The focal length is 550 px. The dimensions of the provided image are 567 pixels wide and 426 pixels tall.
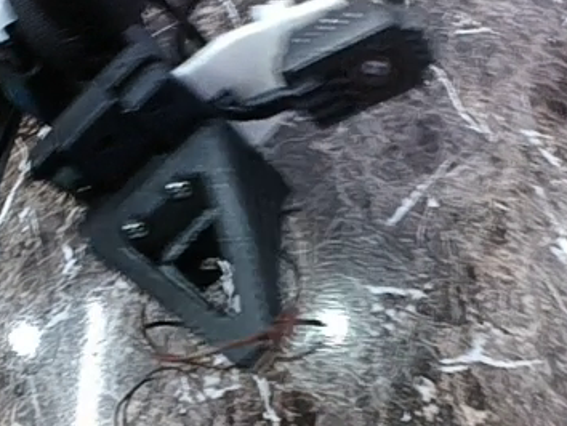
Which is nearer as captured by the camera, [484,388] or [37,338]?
[484,388]

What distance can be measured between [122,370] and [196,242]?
186mm

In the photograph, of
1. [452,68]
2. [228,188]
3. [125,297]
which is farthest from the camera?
[452,68]

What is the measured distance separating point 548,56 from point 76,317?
505 millimetres

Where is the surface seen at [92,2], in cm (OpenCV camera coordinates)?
(-7.9, -9.2, 21.5)

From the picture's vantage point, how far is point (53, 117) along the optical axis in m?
0.288

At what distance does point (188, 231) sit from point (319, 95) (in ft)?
0.220

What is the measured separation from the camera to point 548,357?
0.330 m

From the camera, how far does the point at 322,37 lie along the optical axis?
18.5 cm

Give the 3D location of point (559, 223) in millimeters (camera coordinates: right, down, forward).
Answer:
(215, 4, 392)

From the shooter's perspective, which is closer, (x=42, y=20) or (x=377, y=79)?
(x=377, y=79)

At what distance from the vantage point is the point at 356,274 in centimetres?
37.3

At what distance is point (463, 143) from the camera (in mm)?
441

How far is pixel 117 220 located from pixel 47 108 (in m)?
0.136

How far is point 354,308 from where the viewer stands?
1.173ft

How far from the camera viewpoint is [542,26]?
1.781 ft

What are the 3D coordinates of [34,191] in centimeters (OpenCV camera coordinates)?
(-20.8, -2.1, 42.9)

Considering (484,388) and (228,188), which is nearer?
(228,188)

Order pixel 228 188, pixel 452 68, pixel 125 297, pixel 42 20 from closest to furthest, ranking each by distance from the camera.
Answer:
pixel 228 188
pixel 42 20
pixel 125 297
pixel 452 68

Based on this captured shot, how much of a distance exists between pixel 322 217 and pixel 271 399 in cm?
14.1

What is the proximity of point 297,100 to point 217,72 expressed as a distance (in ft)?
0.117

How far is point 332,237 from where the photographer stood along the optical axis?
391 millimetres

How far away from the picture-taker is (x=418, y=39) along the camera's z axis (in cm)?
18.0
